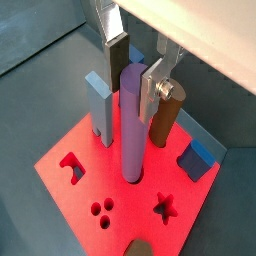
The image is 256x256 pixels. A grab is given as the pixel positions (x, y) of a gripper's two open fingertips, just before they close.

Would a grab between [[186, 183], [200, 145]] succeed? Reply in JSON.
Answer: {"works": true}

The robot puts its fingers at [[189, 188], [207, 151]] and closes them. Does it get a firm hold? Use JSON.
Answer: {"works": true}

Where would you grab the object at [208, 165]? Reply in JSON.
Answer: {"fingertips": [[178, 147], [205, 183]]}

